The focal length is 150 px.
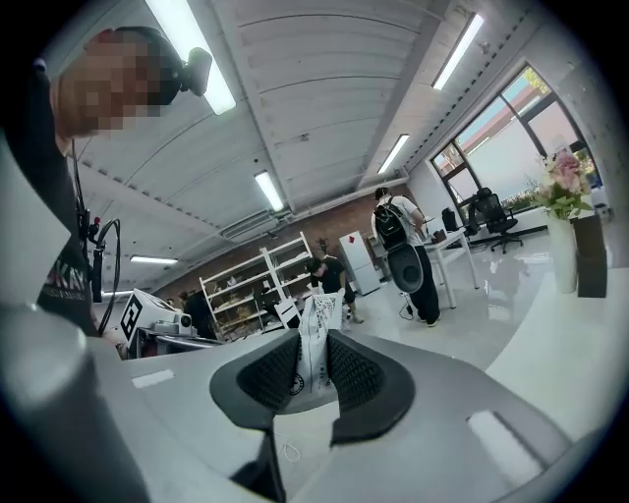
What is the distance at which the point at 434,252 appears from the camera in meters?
1.36

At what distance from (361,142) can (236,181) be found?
2288 millimetres

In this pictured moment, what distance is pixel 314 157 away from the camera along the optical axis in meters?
2.31

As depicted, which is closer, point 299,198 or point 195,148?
point 195,148

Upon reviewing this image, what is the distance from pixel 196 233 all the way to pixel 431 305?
4.33 meters

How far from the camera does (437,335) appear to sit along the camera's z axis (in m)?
1.06

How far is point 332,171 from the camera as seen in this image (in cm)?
291.7

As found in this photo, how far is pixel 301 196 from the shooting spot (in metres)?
3.44

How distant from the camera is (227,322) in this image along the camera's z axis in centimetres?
321.7

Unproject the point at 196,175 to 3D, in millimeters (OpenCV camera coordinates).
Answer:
(-1636, -1108, 1565)

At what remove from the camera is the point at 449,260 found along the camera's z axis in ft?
4.37

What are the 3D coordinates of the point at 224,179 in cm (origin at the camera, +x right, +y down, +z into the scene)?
(-139.0, -117.7, 192.4)

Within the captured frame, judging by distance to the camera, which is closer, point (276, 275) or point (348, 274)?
point (276, 275)

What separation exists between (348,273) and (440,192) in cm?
337.5

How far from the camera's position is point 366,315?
7.557ft

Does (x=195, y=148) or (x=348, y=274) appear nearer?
(x=195, y=148)

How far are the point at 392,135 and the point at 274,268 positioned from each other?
375.2 centimetres
